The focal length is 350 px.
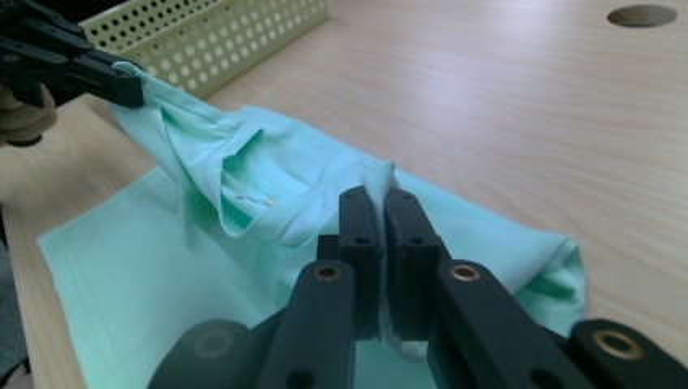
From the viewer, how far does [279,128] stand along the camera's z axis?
0.972 feet

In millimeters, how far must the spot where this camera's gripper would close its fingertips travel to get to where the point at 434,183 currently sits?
129

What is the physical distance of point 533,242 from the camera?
0.563ft

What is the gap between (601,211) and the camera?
0.190 meters

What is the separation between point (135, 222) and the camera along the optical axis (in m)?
0.272

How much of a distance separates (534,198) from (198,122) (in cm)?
22.5

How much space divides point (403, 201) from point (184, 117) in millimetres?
201

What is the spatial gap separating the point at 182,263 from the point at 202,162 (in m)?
0.068

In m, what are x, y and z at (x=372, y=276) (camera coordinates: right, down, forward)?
(0.006, 0.018, 0.077)

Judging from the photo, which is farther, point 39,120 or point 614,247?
point 39,120

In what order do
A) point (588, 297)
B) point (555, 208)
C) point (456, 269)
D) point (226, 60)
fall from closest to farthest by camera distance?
1. point (456, 269)
2. point (588, 297)
3. point (555, 208)
4. point (226, 60)

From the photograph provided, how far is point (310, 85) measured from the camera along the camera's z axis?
364 mm

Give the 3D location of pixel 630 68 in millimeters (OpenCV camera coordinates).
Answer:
(218, -95, 266)

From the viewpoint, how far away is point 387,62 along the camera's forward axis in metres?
0.360

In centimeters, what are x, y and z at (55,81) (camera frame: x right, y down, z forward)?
(-18.2, -7.1, 22.1)

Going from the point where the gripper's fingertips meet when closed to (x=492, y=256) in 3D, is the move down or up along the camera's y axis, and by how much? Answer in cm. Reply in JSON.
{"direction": "down", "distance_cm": 2.4}

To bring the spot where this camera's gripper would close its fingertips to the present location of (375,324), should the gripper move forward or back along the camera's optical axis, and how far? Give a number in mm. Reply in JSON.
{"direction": "back", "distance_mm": 34}

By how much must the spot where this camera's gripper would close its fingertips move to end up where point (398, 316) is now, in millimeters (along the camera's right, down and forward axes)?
(3, 21, -34)

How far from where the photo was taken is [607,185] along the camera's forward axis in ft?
0.655

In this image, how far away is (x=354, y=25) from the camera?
45.0 centimetres

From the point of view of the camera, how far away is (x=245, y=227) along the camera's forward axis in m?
0.209

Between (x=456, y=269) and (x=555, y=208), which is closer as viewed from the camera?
(x=456, y=269)

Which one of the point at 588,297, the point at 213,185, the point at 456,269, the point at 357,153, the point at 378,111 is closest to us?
the point at 456,269

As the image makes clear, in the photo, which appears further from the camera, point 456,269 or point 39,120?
point 39,120

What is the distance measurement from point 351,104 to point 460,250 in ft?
0.608

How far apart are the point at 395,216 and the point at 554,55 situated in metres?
0.297

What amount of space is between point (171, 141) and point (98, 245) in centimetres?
10.4
